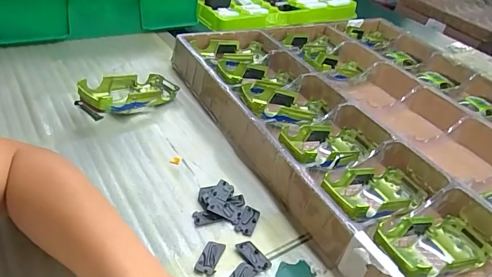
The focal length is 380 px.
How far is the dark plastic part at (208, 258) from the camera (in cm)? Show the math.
Edge pixels: (216, 242), (202, 273)
Actual size ≈ 3.0 cm
Size in the image = sqrt((216 - 202)^2 + (273 - 242)^2) = 34 px
Distance from the camera = focal length * actual size / size in the image = 380 * 3.0 / 34 = 33.5 cm
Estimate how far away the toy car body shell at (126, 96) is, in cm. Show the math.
Edge pixels: (74, 102), (180, 88)
Actual size ≈ 14.0 cm
Size in the image = sqrt((180 - 74)^2 + (102 - 88)^2) = 107 px
Distance from the camera = focal length * actual size / size in the image = 380 * 14.0 / 107 = 49.7 cm
